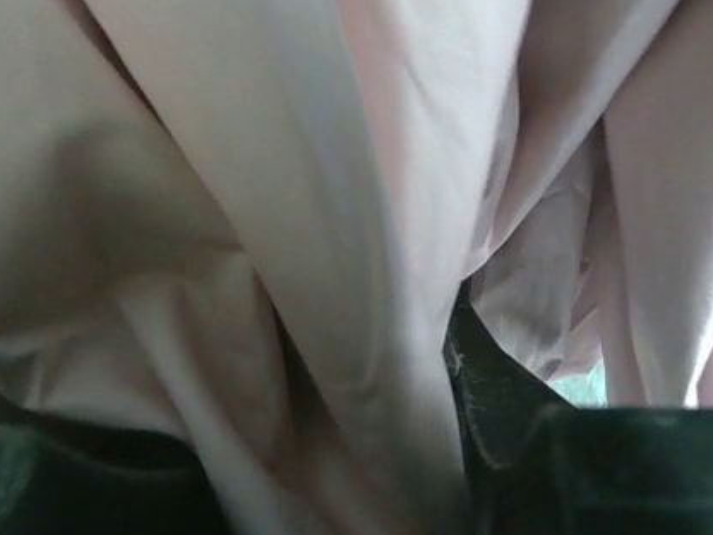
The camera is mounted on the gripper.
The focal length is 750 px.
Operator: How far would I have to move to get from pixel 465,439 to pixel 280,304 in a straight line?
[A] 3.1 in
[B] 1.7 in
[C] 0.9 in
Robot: [C] 0.9 in
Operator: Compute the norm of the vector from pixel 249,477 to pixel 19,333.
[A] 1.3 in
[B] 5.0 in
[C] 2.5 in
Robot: [A] 1.3 in
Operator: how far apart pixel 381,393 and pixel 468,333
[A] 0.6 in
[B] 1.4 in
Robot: [B] 1.4 in
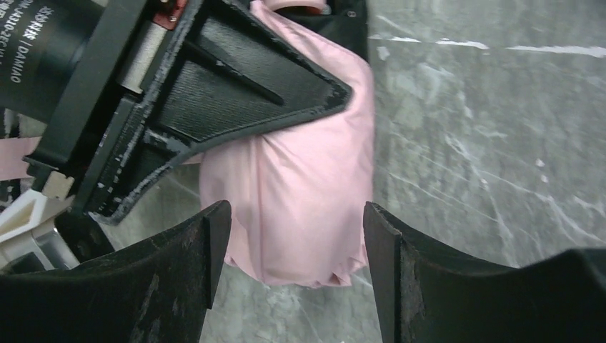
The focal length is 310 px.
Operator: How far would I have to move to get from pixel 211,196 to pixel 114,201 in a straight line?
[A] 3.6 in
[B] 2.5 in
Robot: [B] 2.5 in
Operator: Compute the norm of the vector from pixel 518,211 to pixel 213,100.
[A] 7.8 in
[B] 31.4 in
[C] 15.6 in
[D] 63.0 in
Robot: [A] 7.8 in
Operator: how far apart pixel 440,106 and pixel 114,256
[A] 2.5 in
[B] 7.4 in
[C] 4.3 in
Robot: [B] 7.4 in
